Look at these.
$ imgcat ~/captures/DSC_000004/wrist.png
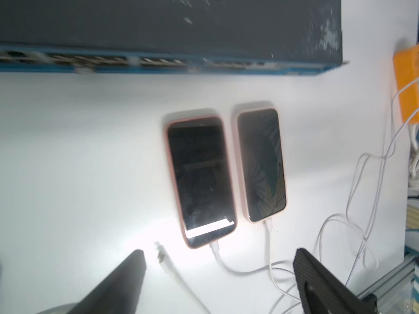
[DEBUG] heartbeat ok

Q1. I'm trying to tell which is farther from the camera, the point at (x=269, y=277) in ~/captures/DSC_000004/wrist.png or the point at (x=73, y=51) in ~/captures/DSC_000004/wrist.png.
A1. the point at (x=269, y=277) in ~/captures/DSC_000004/wrist.png

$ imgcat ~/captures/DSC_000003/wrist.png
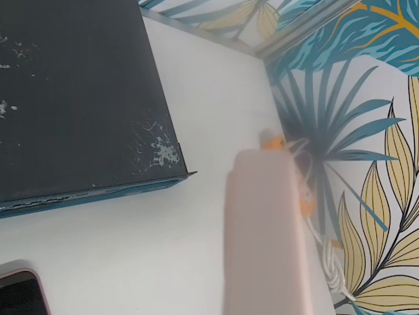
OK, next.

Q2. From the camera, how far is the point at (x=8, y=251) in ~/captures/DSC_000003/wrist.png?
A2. approx. 338 mm

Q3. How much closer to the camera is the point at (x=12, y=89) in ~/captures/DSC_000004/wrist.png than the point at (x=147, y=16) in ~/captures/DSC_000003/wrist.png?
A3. 440 mm

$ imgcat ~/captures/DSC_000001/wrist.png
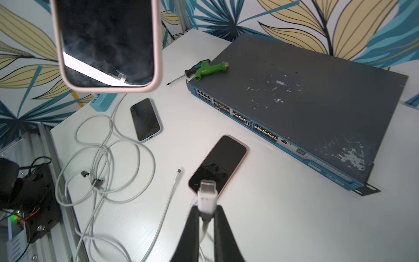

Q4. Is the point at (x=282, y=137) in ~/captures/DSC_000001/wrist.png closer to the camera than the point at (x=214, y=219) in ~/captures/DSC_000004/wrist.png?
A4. no

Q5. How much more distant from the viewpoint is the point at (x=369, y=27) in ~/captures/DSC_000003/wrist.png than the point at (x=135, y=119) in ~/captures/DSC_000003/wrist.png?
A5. approx. 248 mm

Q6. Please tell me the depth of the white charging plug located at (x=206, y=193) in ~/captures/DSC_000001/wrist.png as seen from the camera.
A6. approx. 86 mm

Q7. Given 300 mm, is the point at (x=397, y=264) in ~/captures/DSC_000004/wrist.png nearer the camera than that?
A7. no

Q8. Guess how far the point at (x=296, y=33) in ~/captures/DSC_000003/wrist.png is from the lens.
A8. approx. 777 mm

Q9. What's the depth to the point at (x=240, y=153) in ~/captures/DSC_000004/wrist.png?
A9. approx. 237 mm

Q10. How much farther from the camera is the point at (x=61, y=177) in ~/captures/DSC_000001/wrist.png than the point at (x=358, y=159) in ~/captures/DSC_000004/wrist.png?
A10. 66 mm

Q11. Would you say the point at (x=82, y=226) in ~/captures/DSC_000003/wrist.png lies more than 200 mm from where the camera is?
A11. yes

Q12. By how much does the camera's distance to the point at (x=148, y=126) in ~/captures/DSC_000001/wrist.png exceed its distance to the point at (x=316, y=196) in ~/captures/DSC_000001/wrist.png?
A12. approx. 152 mm

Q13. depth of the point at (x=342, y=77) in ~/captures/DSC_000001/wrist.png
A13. approx. 357 mm

